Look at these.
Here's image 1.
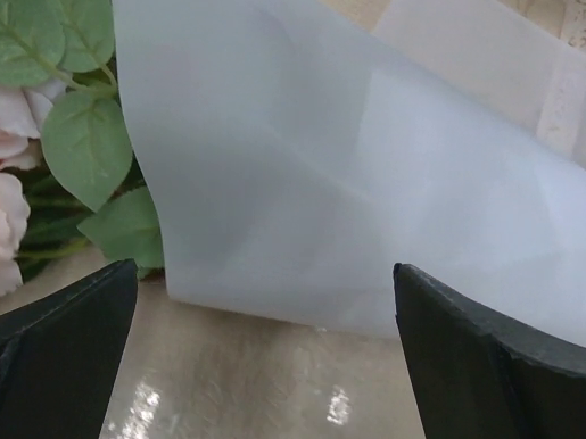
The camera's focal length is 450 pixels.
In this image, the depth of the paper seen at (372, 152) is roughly 0.166 metres.
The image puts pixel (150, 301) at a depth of 0.213 metres.
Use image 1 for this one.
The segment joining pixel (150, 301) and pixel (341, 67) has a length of 0.139 metres.
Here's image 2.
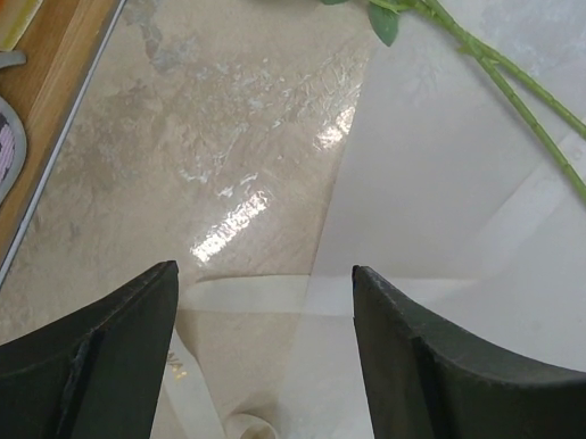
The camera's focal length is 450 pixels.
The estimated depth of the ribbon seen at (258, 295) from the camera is 0.289 metres.
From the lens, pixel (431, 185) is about 0.274 metres away.
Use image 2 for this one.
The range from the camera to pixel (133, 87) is 0.286 metres.
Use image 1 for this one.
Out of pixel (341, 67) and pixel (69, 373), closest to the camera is pixel (69, 373).
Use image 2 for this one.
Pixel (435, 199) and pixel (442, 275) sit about 0.048 metres from each other.
